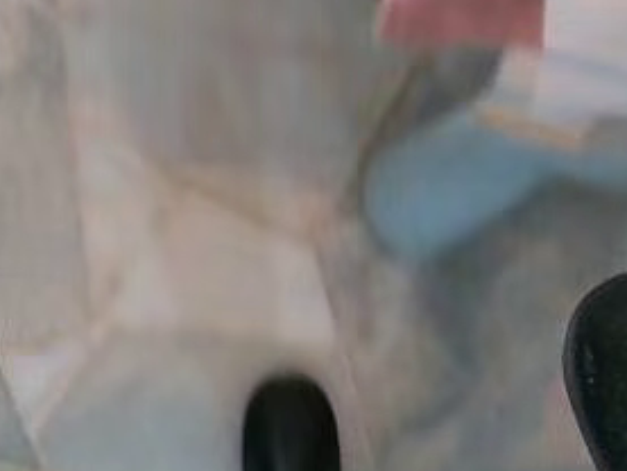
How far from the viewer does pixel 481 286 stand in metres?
0.685

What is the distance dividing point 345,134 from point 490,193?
176mm

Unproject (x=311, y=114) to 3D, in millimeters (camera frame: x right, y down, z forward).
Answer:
(-2, -90, 685)

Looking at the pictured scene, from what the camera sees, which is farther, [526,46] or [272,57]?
[272,57]

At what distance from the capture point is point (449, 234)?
64.6 centimetres

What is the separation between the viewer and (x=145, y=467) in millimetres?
656

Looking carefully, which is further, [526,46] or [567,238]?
[567,238]

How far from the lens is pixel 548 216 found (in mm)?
692

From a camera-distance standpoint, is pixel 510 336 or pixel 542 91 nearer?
pixel 542 91

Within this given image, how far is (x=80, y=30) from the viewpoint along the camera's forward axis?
67.8 centimetres

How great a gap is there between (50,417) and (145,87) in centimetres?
25.4

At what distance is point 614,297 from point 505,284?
59.7cm

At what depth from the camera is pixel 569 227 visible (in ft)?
2.273

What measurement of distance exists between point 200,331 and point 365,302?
12.3 cm

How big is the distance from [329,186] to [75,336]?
21.6 centimetres

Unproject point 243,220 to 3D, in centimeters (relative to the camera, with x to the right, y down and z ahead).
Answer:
(-5.2, -1.1, 67.6)

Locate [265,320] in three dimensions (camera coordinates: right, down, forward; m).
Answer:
(-0.035, 0.062, 0.671)

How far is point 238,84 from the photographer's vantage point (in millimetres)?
683

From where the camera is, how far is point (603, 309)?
101mm

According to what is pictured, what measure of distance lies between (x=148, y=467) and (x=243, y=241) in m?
0.179

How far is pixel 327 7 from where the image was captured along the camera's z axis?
692 millimetres
